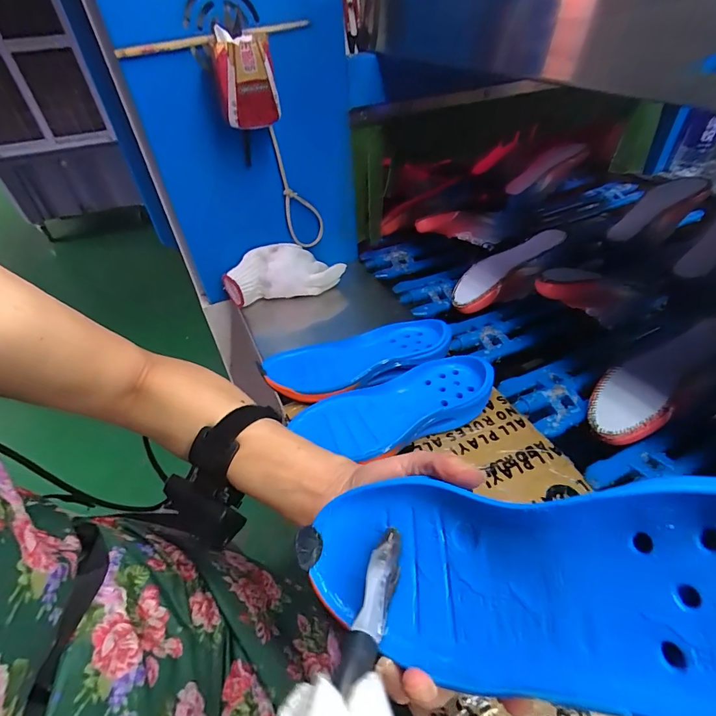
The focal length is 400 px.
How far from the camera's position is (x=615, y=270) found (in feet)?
2.41

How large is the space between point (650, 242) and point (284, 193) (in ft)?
2.20

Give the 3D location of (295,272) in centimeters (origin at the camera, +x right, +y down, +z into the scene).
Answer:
(-9.8, -13.4, 63.3)

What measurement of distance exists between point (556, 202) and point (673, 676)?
0.96 metres

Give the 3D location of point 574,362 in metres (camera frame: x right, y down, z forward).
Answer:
(0.311, 0.007, 0.580)

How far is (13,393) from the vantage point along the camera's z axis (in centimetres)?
27.1

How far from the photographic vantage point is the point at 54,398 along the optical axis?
0.29 m

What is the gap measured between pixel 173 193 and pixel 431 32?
0.44 m

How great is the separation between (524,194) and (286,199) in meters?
0.58

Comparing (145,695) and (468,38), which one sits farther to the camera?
(468,38)

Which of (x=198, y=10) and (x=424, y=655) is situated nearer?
(x=424, y=655)

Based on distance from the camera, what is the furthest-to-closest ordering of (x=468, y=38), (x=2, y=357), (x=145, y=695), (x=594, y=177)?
(x=594, y=177) > (x=468, y=38) > (x=145, y=695) > (x=2, y=357)

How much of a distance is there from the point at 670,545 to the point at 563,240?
2.054 ft

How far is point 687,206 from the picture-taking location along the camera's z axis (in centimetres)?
73.7

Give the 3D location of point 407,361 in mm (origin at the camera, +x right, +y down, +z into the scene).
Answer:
(60, 4, 496)

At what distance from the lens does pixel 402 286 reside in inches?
28.69

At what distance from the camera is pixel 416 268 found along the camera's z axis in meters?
0.80

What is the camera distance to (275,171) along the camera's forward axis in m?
0.59

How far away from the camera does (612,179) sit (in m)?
1.03

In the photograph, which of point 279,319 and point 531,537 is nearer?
point 531,537

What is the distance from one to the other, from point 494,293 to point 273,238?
36.9 cm

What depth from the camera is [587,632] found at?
15.7 cm

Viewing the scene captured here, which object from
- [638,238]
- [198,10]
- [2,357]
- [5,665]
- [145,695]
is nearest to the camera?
[5,665]
